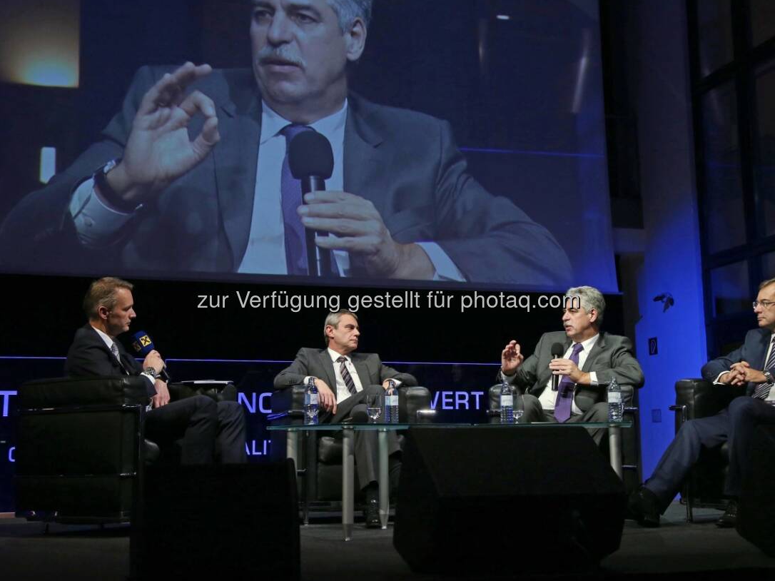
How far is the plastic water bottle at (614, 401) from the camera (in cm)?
423.4
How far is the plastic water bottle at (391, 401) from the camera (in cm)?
412.1
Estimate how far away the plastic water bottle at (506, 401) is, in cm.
427.3
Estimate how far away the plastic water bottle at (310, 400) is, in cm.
452.7
